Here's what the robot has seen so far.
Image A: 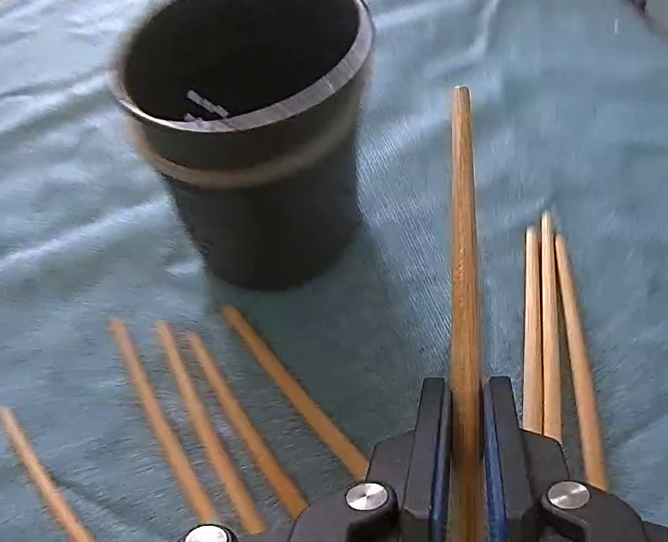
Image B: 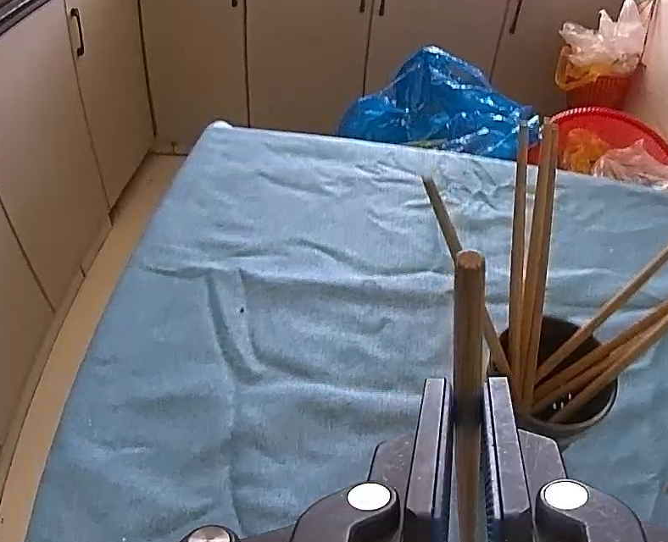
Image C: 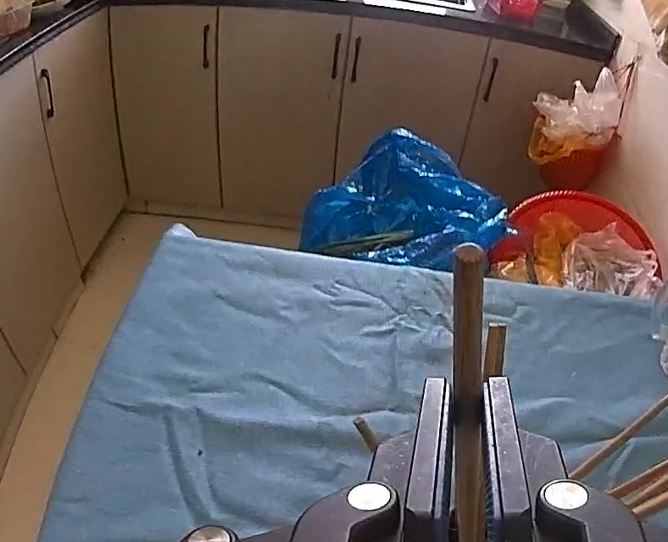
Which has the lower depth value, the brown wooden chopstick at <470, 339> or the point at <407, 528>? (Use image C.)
The point at <407, 528>

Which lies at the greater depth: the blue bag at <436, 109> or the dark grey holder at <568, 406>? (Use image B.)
The blue bag

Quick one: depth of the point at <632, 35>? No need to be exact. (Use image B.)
0.97 metres

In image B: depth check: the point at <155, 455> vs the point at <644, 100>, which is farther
The point at <644, 100>

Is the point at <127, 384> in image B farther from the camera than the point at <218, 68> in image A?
Yep

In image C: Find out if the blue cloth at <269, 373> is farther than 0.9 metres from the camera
Nope

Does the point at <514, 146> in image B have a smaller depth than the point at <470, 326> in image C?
Nope

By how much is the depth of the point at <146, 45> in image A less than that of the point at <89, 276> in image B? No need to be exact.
1.24 metres

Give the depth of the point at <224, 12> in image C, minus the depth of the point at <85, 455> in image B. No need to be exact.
0.92 metres

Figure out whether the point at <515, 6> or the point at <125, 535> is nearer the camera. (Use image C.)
The point at <125, 535>

